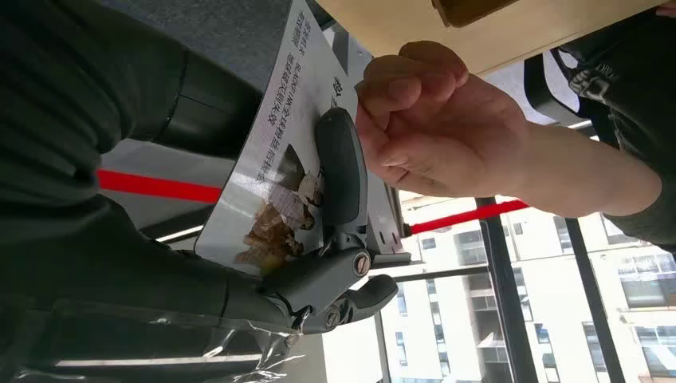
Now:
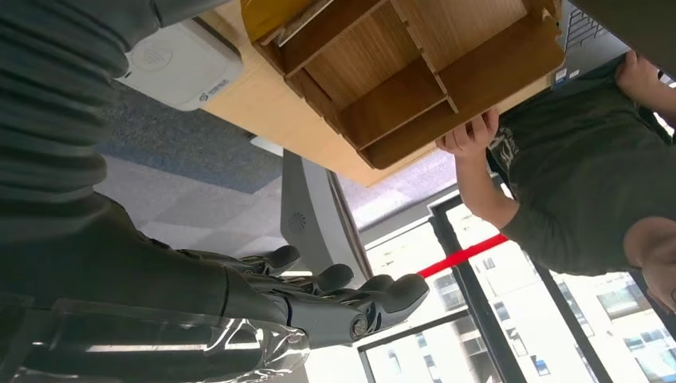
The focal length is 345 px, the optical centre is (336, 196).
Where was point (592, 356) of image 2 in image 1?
[605, 336]
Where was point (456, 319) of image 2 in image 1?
[470, 274]
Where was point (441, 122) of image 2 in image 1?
out of view
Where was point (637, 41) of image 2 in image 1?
out of view
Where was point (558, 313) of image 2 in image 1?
[581, 288]
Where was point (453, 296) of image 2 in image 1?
[472, 253]
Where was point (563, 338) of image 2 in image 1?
[575, 314]
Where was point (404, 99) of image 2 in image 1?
out of view
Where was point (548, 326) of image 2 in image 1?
[563, 300]
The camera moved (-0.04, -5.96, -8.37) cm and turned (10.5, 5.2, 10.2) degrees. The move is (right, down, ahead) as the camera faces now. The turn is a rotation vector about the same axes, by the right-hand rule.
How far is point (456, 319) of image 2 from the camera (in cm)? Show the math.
Same point in image 1: (470, 274)
Lens distortion: small
With the camera's turn undone = (470, 274) rotated by (-10.5, -5.2, -10.2) degrees = (459, 316)
Parallax in x = 459 - 456 = 3 px, too small to triangulate
Depth ≈ 348.2 cm
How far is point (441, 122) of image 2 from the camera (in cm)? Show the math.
Same point in image 1: out of view, so can't triangulate
Depth ≈ 33.1 cm
